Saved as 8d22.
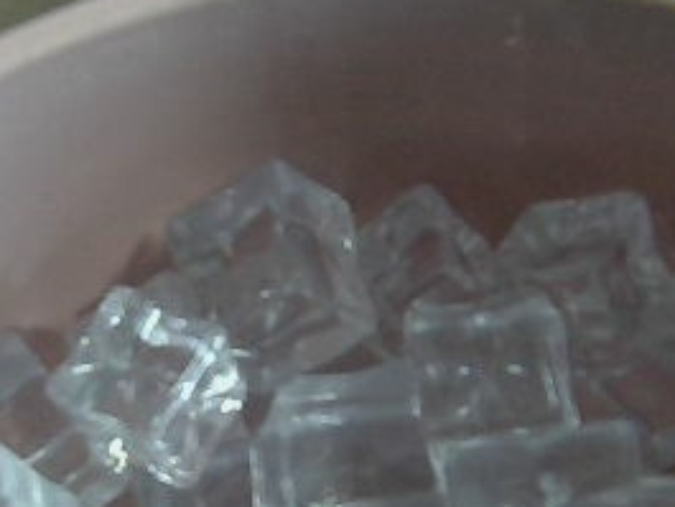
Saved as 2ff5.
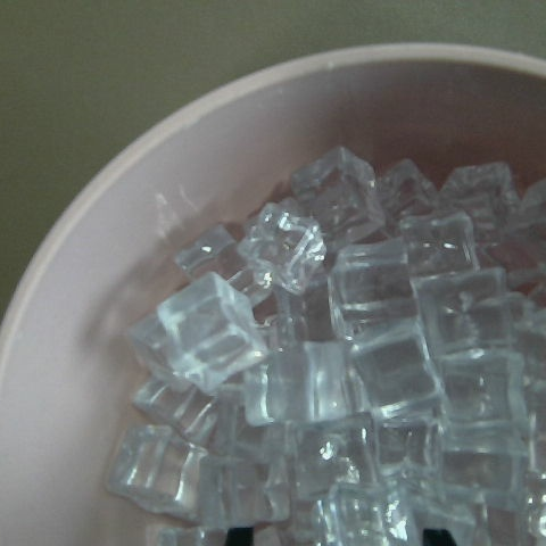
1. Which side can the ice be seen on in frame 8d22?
Left.
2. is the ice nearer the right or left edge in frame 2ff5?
Left.
